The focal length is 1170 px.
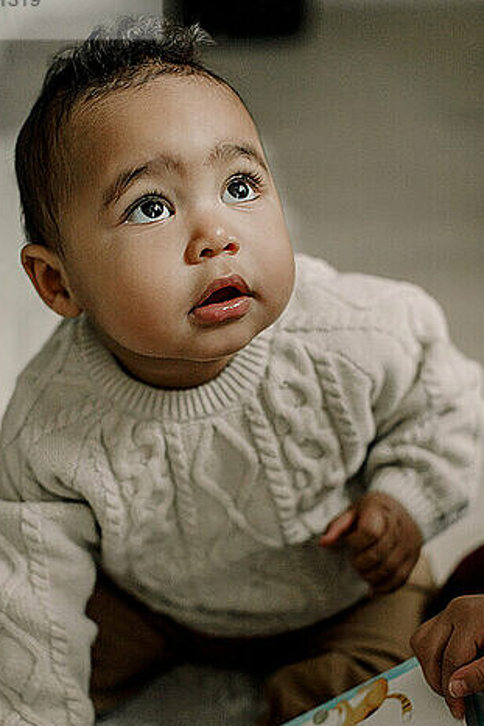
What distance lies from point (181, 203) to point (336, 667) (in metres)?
0.27

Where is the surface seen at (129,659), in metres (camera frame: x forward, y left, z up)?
(0.67, 0.06, -0.17)

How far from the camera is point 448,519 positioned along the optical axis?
639 millimetres

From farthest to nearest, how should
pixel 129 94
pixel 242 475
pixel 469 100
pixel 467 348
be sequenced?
pixel 469 100
pixel 467 348
pixel 242 475
pixel 129 94

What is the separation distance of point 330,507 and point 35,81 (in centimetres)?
27

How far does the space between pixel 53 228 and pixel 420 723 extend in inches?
10.4

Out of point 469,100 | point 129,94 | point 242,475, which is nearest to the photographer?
point 129,94

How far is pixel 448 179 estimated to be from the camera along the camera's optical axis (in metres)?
1.09

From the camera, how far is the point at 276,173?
108 centimetres

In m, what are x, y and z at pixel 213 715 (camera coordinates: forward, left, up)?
(0.65, 0.02, -0.20)

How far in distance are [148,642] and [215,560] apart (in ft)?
0.32

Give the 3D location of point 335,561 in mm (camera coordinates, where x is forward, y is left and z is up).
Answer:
(637, -51, -108)

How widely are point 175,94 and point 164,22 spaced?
0.20ft

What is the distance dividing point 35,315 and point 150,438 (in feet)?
1.14

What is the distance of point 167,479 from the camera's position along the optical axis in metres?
0.58

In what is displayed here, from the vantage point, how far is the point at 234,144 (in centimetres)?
49

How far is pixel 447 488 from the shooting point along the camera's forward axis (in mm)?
623

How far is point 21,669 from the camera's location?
0.56 m

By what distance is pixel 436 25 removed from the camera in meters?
1.05

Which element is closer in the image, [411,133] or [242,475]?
[242,475]

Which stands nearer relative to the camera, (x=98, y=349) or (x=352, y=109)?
(x=98, y=349)

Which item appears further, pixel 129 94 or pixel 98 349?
pixel 98 349

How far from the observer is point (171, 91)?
491 mm
